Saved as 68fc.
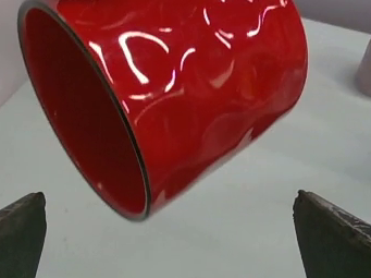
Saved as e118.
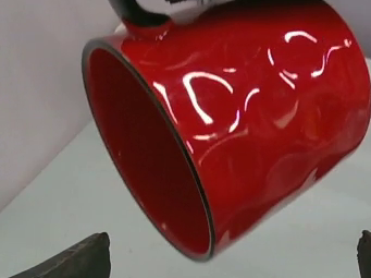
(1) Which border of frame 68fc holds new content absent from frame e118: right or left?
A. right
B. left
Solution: A. right
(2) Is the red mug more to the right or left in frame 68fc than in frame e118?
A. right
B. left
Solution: B. left
